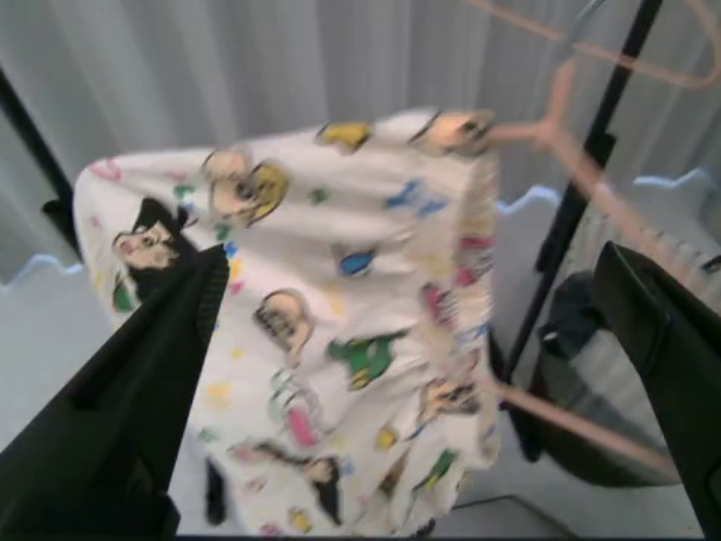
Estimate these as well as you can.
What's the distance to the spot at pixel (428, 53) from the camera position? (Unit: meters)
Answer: 1.17 m.
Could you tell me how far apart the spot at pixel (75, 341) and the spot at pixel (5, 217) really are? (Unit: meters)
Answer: 0.41 m.
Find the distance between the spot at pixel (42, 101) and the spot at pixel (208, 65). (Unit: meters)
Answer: 0.39 m.
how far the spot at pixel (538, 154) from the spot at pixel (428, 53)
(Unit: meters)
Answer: 0.52 m.
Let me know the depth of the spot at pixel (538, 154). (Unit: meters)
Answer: 1.48 m.
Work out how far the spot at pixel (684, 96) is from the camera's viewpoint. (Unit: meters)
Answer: 1.42 m.
